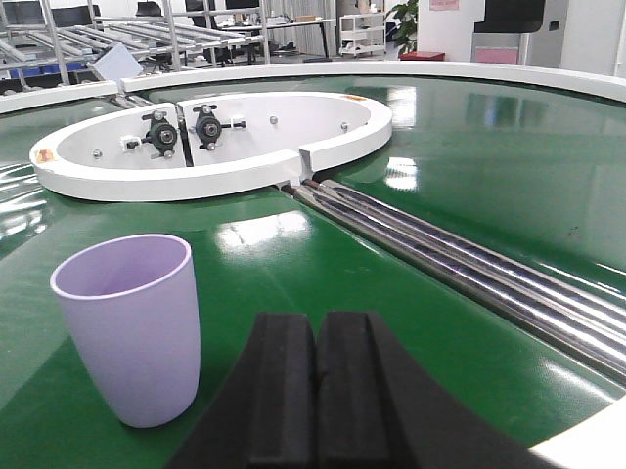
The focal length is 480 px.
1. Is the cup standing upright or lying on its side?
Upright
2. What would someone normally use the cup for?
It is normally used for holding a drink.
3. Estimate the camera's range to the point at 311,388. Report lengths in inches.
3.6 inches
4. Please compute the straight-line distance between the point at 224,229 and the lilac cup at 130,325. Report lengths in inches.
11.9 inches
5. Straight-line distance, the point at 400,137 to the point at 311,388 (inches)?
31.9 inches
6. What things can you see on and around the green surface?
A cup, metal rails, a curved white structure, two dark valve-like fittings and dark gripper fingers
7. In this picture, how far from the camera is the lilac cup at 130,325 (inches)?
10.6 inches
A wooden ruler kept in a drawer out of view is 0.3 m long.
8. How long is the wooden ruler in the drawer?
0.3 m
